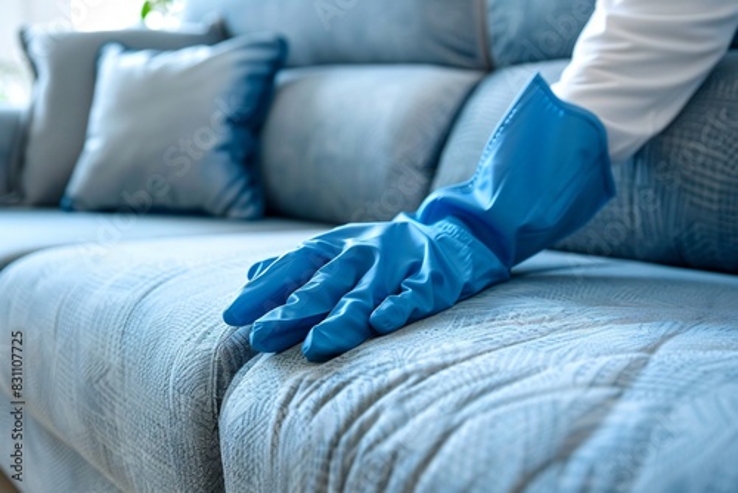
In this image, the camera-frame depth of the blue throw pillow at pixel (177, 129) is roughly 2.52 metres.
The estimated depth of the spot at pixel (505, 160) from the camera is 1.78 metres.
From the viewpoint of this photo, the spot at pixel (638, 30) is 1.85 metres away.
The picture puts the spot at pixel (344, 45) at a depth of 2.58 metres.
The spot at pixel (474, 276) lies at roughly 1.71 metres from the camera.
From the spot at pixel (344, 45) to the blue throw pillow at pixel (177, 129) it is 0.34 metres.
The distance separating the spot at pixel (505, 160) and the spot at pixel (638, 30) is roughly 0.26 metres.
